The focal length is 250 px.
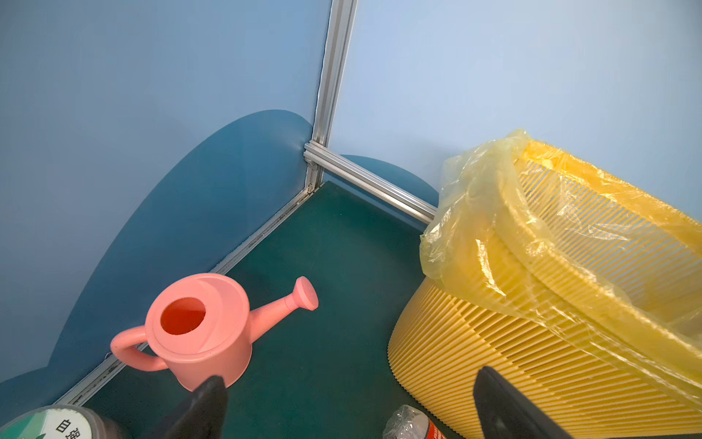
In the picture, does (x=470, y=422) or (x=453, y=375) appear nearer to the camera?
(x=453, y=375)

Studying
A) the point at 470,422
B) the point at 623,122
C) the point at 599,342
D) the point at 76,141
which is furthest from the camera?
the point at 623,122

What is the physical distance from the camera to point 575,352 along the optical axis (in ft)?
0.578

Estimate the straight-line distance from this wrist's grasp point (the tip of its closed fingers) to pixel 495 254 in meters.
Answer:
0.150

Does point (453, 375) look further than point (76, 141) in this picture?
Yes

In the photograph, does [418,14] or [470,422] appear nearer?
[470,422]

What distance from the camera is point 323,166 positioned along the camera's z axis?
617mm

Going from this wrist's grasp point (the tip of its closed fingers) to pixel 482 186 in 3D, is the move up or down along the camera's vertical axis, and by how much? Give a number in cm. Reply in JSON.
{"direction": "up", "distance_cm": 9.3}

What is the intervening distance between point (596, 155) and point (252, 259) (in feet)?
1.916

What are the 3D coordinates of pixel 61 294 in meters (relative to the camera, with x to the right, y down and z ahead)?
(-0.294, 0.049, 0.254)

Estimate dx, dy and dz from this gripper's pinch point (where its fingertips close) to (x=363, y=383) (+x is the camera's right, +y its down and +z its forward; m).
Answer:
(0.028, 0.144, 0.272)

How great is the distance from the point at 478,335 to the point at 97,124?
0.383 metres

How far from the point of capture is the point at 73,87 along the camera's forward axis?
19.1 cm

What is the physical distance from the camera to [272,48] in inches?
13.43

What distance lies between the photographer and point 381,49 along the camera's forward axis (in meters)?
0.428

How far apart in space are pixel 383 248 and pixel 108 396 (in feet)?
1.548

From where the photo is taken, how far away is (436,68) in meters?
0.410

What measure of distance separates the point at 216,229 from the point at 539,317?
43.4cm

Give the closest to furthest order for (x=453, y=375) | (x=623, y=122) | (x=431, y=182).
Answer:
(x=453, y=375) < (x=623, y=122) < (x=431, y=182)

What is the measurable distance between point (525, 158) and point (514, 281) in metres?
0.189

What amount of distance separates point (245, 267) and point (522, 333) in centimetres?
39.6

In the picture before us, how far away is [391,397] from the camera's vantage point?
1.197ft

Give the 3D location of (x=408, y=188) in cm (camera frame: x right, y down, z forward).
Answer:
(14.4, -11.2, 55.8)

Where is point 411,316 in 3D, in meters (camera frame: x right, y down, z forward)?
(0.087, 0.091, 0.323)

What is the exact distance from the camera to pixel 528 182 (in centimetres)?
30.8

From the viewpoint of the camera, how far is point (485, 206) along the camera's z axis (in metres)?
0.192

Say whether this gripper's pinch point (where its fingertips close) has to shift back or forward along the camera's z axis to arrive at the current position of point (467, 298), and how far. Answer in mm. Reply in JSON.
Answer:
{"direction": "forward", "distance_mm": 120}
